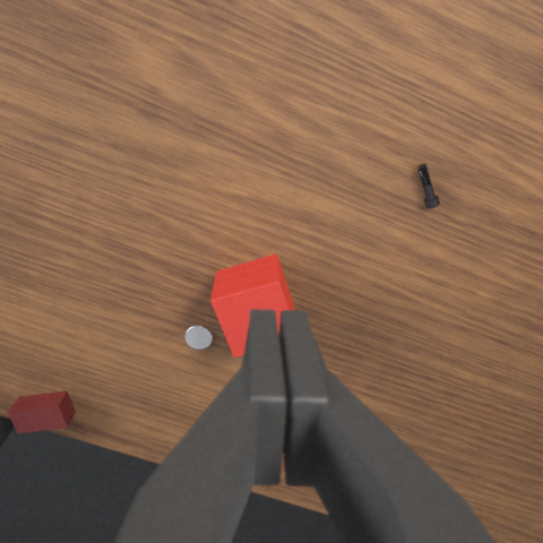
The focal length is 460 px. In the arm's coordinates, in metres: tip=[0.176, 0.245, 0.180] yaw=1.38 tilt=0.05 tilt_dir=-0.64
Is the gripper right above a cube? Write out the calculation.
Cube: pixel (248, 294)
Where the gripper would land: (266, 170)
Error right in the image ≈ -0.009 m
Error up in the image ≈ -0.070 m
Image right, in the arm's axes = (cos(yaw), sin(yaw)) = (cos(1.38), sin(1.38)) = (0.190, 0.982)
Image up, in the arm's axes = (-sin(yaw), cos(yaw)) = (-0.982, 0.190)
Move = error right · image right + error up · image up = -0.009 · (0.190, 0.982) + (-0.070) · (-0.982, 0.190) = (0.067, -0.022) m
New position = tip + move = (0.176, 0.245) + (0.067, -0.022) = (0.243, 0.223) m
Length of the move = √(0.067² + (-0.022)²) = 0.071 m
Lined up (within 0.02 m)? 0.071 ≥ 0.02, so no
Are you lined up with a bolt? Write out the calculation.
Bolt: pixel (428, 188)
Where the gripper would land: (266, 170)
Error right in the image ≈ 0.107 m
Error up in the image ≈ -0.007 m
Image right, in the arm's axes = (cos(yaw), sin(yaw)) = (cos(1.38), sin(1.38)) = (0.190, 0.982)
Image up, in the arm's axes = (-sin(yaw), cos(yaw)) = (-0.982, 0.190)
Move = error right · image right + error up · image up = 0.107 · (0.190, 0.982) + (-0.007) · (-0.982, 0.190) = (0.027, 0.104) m
New position = tip + move = (0.176, 0.245) + (0.027, 0.104) = (0.203, 0.349) m
Length of the move = √(0.027² + 0.104²) = 0.107 m
Lined up (within 0.02 m)? 0.107 ≥ 0.02, so no
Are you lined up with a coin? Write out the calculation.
Coin: pixel (198, 337)
Where the gripper would land: (266, 170)
Error right in the image ≈ -0.048 m
Error up in the image ≈ -0.133 m
Image right, in the arm's axes = (cos(yaw), sin(yaw)) = (cos(1.38), sin(1.38)) = (0.190, 0.982)
Image up, in the arm's axes = (-sin(yaw), cos(yaw)) = (-0.982, 0.190)
Move = error right · image right + error up · image up = -0.048 · (0.190, 0.982) + (-0.133) · (-0.982, 0.190) = (0.121, -0.072) m
New position = tip + move = (0.176, 0.245) + (0.121, -0.072) = (0.297, 0.173) m
Length of the move = √(0.121² + (-0.072)²) = 0.141 m
Lined up (within 0.02 m)? 0.141 ≥ 0.02, so no
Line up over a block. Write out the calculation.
Block: pixel (42, 412)
Where the gripper would land: (266, 170)
Error right in the image ≈ -0.175 m
Error up in the image ≈ -0.201 m
Image right, in the arm's axes = (cos(yaw), sin(yaw)) = (cos(1.38), sin(1.38)) = (0.190, 0.982)
Image up, in the arm's axes = (-sin(yaw), cos(yaw)) = (-0.982, 0.190)
Move = error right · image right + error up · image up = -0.175 · (0.190, 0.982) + (-0.201) · (-0.982, 0.190) = (0.164, -0.210) m
New position = tip + move = (0.176, 0.245) + (0.164, -0.210) = (0.340, 0.035) m
Length of the move = √(0.164² + (-0.210)²) = 0.266 m
Already lined up (within 0.02 m)? 0.266 ≥ 0.02, so no
